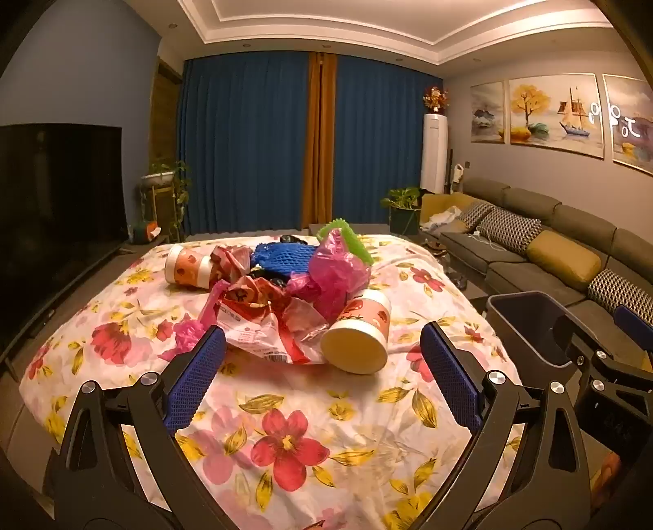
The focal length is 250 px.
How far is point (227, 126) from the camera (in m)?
2.61
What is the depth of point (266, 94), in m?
2.55
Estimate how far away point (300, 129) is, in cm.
280.1
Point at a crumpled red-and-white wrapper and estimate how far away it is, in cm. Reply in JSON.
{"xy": [265, 326], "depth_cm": 27.4}
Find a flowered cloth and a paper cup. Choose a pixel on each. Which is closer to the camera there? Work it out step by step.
Flowered cloth: at (285, 428), depth ≈ 20.0 cm
Paper cup: at (359, 338), depth ≈ 24.1 cm
Comparison: 20.0 < 24.1
Closer to the camera: flowered cloth
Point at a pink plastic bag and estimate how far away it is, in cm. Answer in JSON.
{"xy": [334, 273], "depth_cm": 31.5}
